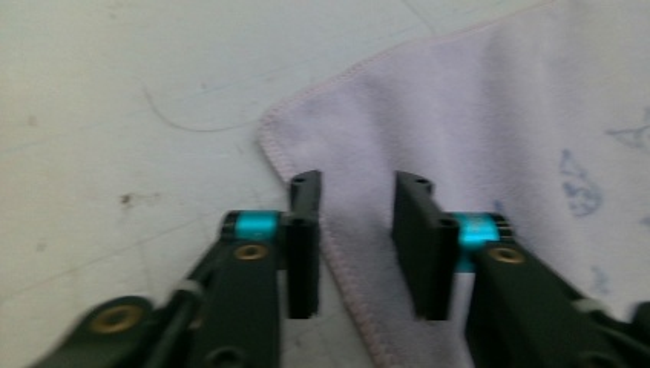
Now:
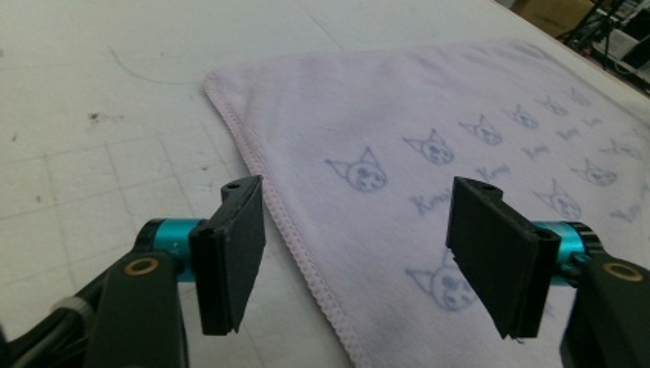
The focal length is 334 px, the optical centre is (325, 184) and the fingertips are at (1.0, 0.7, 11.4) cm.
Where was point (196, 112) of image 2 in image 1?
[247, 173]
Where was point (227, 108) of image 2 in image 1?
[289, 167]
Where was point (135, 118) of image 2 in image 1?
[173, 195]
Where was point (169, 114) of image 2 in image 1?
[214, 181]
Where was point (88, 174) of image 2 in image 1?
[119, 292]
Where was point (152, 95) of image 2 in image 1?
[193, 154]
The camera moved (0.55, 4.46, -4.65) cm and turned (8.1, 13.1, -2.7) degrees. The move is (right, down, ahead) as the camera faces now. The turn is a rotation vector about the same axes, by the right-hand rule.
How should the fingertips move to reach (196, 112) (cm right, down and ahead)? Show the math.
Same point in image 1: (247, 173)
Lens distortion: small
Without the rotation = (247, 173) rotated by (-8.1, -13.1, 2.7) degrees = (159, 216)
Shift in y = 216 - 112 = 104 px
Pixels from centre = 216 - 184 = 32 px
Depth = (focal length * move down - pixels from centre * move ahead) / shift = (334 * 4.46 - 32 * (-4.65)) / 104 = (1489.64 - (-148.8)) / 104 = 1638.44 / 104 = 15.8 cm
Right of the camera = (x - centre x) * depth / focal length = (196 - 325) * 15.8 / 334 = -6.1 cm
Down from the camera = (y - centre y) * depth / focal length = (112 - 184) * 15.8 / 334 = -3.4 cm
From the fingertips = (right, down, depth) - fingertips = (-6.1, -3.4, 15.8) - (1.0, 0.7, 11.4) = (-7.1, -4.1, 4.4) cm
Between the fingers? no
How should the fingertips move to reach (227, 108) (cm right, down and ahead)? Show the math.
Same point in image 1: (289, 167)
Lens distortion: small
Without the rotation = (289, 167) rotated by (-8.1, -13.1, 2.7) degrees = (208, 211)
Shift in y = 211 - 108 = 103 px
Pixels from centre = 211 - 184 = 27 px
Depth = (focal length * move down - pixels from centre * move ahead) / shift = (334 * 4.46 - 27 * (-4.65)) / 103 = (1489.64 - (-125.55)) / 103 = 1615.19 / 103 = 15.7 cm
Right of the camera = (x - centre x) * depth / focal length = (227 - 325) * 15.7 / 334 = -4.6 cm
Down from the camera = (y - centre y) * depth / focal length = (108 - 184) * 15.7 / 334 = -3.6 cm
From the fingertips = (right, down, depth) - fingertips = (-4.6, -3.6, 15.7) - (1.0, 0.7, 11.4) = (-5.6, -4.3, 4.3) cm
Between the fingers? no
